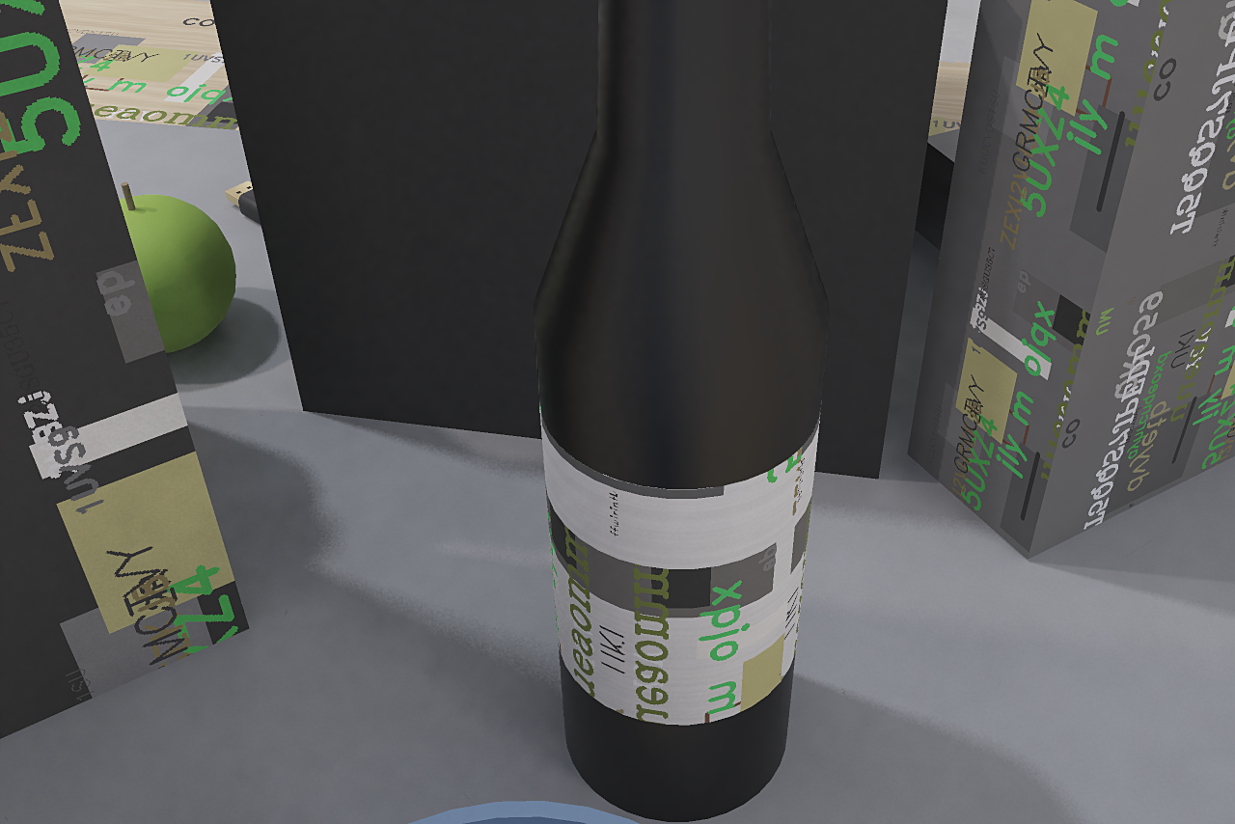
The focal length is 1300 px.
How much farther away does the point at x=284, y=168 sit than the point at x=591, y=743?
7.1cm.

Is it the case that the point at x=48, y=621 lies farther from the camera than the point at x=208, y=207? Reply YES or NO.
NO.

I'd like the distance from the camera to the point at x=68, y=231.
28.6cm.

